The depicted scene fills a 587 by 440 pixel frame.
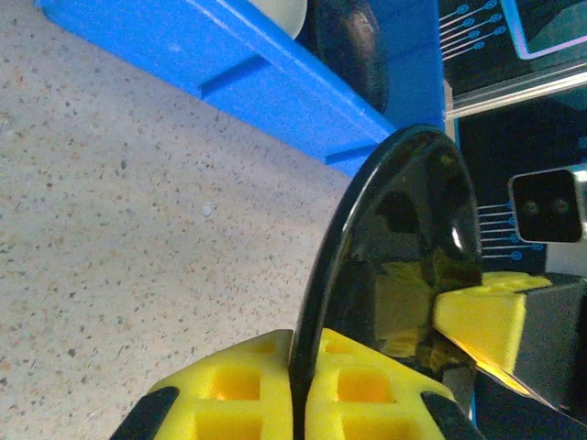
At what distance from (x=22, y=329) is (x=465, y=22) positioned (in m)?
0.74

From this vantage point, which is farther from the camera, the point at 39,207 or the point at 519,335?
the point at 39,207

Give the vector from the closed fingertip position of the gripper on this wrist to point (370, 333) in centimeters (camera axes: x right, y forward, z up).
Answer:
(2.8, 4.4, -0.9)

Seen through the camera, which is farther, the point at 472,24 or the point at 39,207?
the point at 472,24

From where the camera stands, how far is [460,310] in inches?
6.46

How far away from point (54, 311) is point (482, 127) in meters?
0.90

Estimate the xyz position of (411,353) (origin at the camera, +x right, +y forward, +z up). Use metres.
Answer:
(0.053, 0.159, -0.060)

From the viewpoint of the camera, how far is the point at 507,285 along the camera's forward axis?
6.97 inches

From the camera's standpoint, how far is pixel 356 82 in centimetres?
40.8

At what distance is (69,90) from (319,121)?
0.532 ft

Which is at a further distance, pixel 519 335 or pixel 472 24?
pixel 472 24

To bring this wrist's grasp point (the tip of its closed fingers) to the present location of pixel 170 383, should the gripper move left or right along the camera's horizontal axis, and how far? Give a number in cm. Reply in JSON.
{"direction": "left", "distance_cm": 2.4}

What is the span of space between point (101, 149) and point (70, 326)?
0.10m

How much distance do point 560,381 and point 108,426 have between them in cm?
22.5

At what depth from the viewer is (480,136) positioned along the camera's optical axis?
82.9cm

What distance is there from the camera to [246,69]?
0.679 feet

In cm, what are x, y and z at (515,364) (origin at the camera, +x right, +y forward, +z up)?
(9.6, 15.2, -6.3)

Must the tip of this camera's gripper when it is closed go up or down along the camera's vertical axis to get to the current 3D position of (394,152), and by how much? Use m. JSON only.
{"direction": "up", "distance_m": 0.051}

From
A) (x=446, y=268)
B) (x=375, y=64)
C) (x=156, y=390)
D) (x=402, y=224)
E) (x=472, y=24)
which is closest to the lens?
(x=156, y=390)

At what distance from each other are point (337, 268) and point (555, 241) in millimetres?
196

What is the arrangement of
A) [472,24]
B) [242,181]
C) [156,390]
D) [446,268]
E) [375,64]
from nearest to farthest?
[156,390], [446,268], [242,181], [375,64], [472,24]

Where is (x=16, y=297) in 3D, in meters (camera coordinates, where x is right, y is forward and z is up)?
(-0.128, 0.164, -0.036)

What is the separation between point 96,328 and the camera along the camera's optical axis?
7.44 inches

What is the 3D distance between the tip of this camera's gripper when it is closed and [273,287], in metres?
0.21

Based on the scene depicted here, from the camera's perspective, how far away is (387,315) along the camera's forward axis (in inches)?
5.72

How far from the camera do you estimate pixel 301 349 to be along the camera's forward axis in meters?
0.07

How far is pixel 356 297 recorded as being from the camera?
0.13 meters
